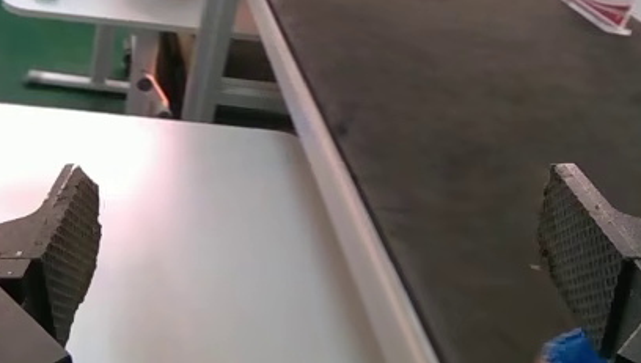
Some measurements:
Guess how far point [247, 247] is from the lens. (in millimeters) 743 mm
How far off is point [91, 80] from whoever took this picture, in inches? 88.7 in
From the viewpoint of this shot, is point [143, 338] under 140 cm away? yes
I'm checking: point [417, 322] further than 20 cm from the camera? yes
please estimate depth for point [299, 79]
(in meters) 0.656 m
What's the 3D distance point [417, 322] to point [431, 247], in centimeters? 7.5 cm
